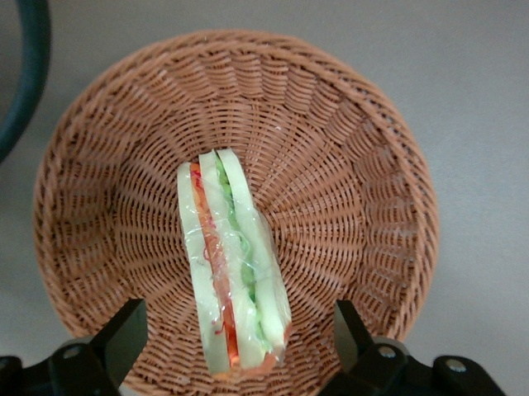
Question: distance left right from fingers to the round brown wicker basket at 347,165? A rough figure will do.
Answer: right by 8 centimetres

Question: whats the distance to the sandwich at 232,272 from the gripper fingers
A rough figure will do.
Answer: 3 centimetres

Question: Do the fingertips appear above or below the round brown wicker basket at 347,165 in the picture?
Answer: below

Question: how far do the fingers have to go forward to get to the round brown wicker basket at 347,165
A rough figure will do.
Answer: 11 centimetres

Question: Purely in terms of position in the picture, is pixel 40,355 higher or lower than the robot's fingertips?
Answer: lower

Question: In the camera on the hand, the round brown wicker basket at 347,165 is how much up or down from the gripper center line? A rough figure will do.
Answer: up by 7 centimetres

